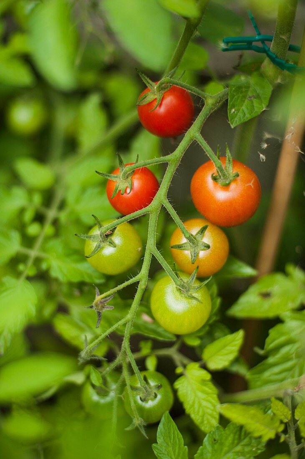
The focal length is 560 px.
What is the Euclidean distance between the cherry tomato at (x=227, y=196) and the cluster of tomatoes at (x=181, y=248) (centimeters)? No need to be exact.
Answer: 3 centimeters
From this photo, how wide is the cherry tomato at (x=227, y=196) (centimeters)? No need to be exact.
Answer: 3 centimeters
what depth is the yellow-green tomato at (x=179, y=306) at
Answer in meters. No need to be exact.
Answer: 0.22 meters
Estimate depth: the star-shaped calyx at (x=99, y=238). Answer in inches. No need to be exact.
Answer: 9 inches
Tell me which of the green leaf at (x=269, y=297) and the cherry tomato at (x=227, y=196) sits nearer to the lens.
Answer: the cherry tomato
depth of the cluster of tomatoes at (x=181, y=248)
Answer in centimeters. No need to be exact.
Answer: 22 centimeters
